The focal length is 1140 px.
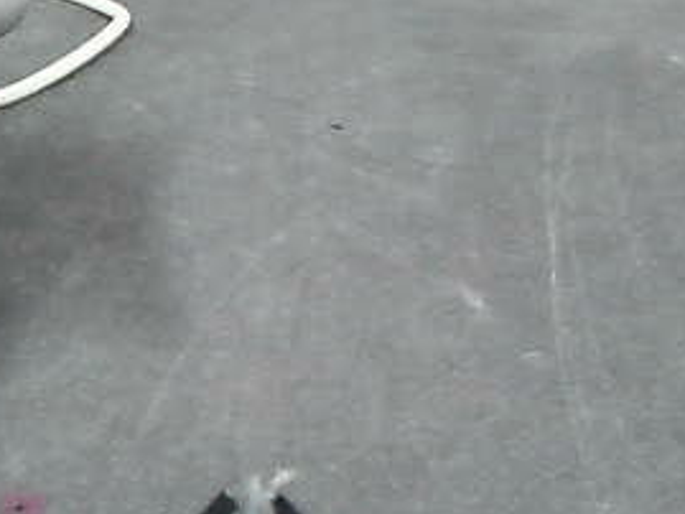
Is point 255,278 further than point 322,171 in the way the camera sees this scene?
No

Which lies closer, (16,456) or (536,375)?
(16,456)

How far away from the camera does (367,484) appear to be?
311mm

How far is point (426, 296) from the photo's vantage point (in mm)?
396

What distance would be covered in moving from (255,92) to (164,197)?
0.112 m

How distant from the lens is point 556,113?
54.6cm

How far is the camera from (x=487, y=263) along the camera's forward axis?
0.420m

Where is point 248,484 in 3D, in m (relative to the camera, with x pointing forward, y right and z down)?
(0.292, -0.024, 0.059)

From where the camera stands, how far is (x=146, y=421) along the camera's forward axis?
0.321 m

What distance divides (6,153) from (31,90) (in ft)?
0.187

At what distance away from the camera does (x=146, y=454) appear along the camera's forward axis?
309 millimetres

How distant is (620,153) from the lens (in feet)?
1.689

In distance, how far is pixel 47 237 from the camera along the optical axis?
39.5 cm

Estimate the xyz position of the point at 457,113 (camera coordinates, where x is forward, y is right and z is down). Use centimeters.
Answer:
(53.3, 5.2, -6.6)

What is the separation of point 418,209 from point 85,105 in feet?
0.503

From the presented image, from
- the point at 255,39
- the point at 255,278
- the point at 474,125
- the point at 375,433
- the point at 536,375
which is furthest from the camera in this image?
the point at 255,39

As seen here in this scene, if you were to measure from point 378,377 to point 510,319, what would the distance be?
61mm

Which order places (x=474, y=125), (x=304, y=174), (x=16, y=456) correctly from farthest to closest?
(x=474, y=125) → (x=304, y=174) → (x=16, y=456)

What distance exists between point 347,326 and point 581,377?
0.247 ft

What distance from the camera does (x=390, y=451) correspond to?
32.3 centimetres

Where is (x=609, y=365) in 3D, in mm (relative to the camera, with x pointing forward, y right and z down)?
(375, 86, 35)

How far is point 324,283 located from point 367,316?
2.3 centimetres

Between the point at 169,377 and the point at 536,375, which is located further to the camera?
the point at 536,375
